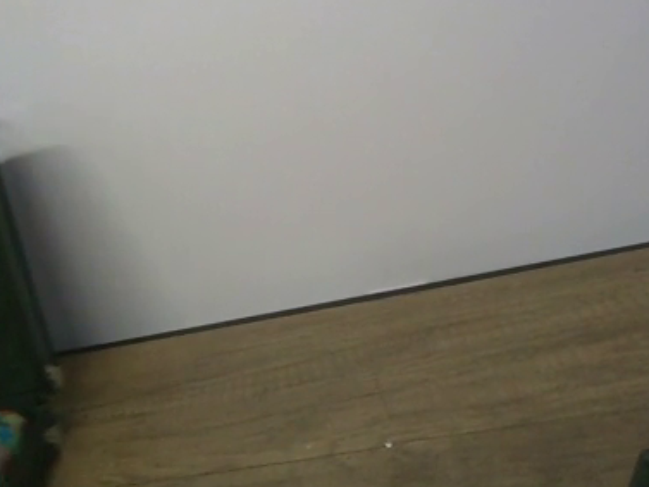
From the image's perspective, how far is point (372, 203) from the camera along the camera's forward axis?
0.56 m

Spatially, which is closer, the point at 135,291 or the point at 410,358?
the point at 410,358

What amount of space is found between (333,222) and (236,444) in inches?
8.14

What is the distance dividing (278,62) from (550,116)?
211mm

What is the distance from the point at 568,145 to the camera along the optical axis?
0.53m

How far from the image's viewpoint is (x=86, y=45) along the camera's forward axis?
1.671ft

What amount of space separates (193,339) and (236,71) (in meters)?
0.23

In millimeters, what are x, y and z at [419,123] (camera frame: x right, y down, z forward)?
(73, -93, 525)

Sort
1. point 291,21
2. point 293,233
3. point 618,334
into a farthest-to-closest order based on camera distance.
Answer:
point 293,233 → point 291,21 → point 618,334

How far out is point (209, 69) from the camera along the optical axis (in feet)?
1.69

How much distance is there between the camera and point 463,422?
0.41 metres

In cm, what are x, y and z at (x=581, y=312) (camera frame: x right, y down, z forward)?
(18.0, 4.9, 47.5)

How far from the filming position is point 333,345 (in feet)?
1.68

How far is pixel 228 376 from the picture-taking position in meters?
0.51

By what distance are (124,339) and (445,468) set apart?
0.36 m

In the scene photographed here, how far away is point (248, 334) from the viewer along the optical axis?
0.56m

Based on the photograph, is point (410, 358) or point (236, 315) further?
point (236, 315)

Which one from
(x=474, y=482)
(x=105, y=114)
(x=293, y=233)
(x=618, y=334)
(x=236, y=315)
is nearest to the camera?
(x=474, y=482)

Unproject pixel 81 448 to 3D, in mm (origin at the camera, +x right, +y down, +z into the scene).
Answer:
(-176, 148, 476)

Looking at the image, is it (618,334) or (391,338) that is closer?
(618,334)

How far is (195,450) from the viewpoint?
1.462 ft

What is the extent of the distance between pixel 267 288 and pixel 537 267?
0.761 feet

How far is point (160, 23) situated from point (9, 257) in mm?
204
